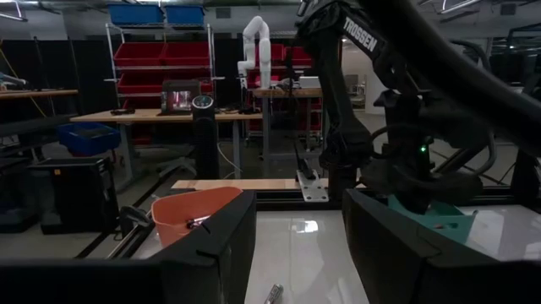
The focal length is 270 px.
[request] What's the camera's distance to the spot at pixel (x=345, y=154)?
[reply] Depth: 0.509 meters.
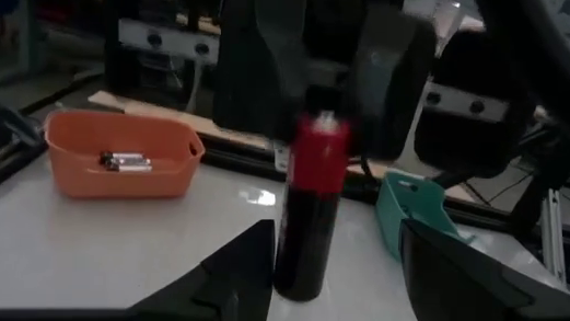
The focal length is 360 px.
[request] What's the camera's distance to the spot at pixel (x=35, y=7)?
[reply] Depth: 2.725 meters.
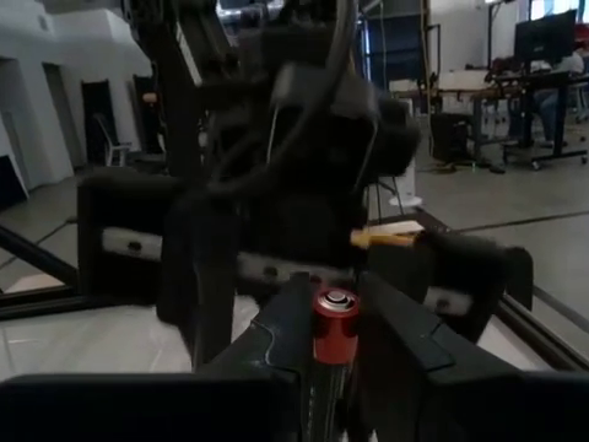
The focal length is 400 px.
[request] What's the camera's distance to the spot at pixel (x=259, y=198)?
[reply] Depth: 0.182 meters.
